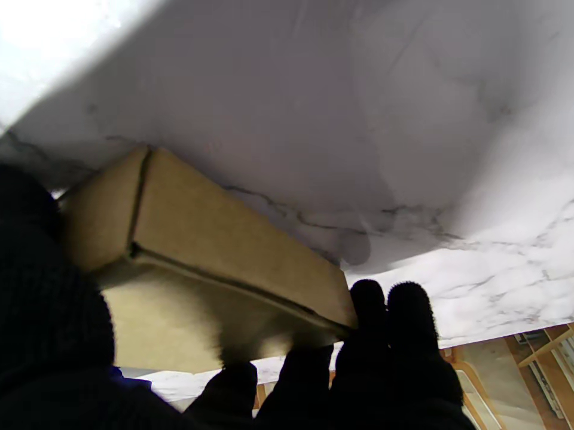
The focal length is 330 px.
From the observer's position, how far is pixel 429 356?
0.348 ft

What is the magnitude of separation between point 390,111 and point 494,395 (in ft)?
2.039

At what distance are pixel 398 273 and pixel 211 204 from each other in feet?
0.394

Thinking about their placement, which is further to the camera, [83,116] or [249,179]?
[249,179]

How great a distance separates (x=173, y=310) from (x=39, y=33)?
0.216 feet

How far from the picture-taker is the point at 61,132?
3.11 inches

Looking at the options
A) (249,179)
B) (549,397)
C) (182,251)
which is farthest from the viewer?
(549,397)

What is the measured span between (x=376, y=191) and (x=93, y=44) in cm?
8.6

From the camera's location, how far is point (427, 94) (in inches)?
3.21

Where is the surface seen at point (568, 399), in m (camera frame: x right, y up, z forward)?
(0.428, -0.282, 0.484)

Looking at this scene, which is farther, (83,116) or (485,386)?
(485,386)

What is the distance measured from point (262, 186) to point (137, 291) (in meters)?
0.048

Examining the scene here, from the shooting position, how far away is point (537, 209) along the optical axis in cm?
13.1

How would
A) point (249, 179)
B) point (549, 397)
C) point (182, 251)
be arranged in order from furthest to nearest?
point (549, 397) → point (249, 179) → point (182, 251)

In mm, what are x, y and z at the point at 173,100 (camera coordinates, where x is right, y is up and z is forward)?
(-26, 26, 75)

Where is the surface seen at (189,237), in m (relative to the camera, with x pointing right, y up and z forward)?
(-0.022, -0.005, 0.073)

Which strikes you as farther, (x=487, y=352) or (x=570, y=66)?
(x=487, y=352)

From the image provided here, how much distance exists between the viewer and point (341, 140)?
0.297 feet

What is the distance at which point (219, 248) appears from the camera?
0.260 ft

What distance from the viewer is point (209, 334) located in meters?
0.106

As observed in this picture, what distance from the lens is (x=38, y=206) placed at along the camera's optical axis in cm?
7.2

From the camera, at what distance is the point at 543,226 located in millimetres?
143
